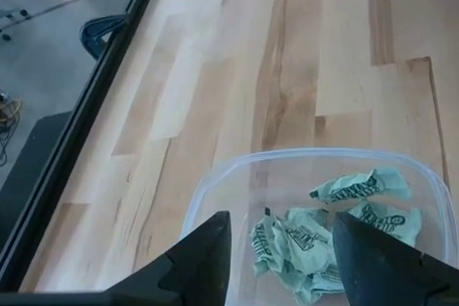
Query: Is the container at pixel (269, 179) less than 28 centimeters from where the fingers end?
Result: Yep.
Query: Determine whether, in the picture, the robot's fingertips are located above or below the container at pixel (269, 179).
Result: The robot's fingertips appear below the container at pixel (269, 179) in the picture.
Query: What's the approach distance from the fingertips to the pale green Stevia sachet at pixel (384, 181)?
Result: 2.8 inches or so.
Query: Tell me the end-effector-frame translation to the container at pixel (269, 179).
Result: It's 0.1 inches to the right, 1.5 inches down and 5.3 inches forward in the gripper's frame.
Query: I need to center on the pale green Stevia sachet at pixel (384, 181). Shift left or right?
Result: The answer is right.
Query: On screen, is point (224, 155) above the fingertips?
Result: Yep.
